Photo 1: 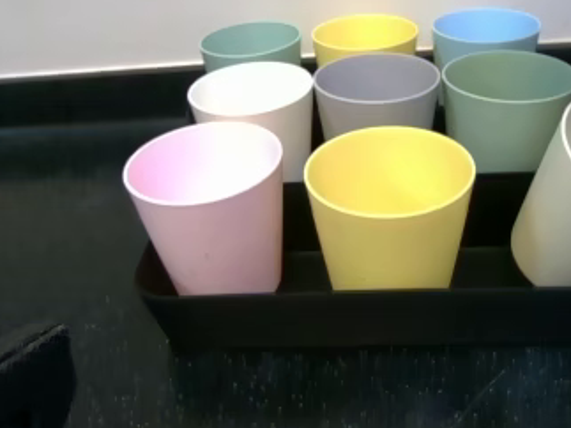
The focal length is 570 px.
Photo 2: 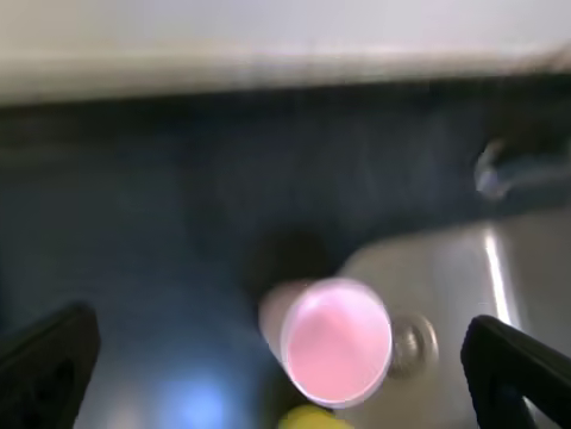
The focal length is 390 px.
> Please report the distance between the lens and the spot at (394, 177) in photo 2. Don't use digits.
Thirty-seven centimetres
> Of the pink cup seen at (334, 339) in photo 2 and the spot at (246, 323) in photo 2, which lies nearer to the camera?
The pink cup seen at (334, 339) in photo 2
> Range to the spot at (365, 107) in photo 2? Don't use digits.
Thirty-six centimetres
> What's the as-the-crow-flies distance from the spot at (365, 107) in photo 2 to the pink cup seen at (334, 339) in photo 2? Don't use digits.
Twenty-one centimetres
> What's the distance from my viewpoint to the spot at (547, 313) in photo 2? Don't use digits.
Forty-six centimetres
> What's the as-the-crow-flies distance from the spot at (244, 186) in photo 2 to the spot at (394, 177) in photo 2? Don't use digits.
Fifteen centimetres
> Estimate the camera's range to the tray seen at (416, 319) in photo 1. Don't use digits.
Twenty-six centimetres
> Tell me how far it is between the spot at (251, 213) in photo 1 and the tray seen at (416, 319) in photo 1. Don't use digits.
Nine centimetres
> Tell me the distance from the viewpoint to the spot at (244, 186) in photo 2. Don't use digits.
Thirty-one centimetres
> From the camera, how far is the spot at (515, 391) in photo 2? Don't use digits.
Seven centimetres
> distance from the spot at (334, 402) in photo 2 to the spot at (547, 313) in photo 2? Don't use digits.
Thirty-four centimetres
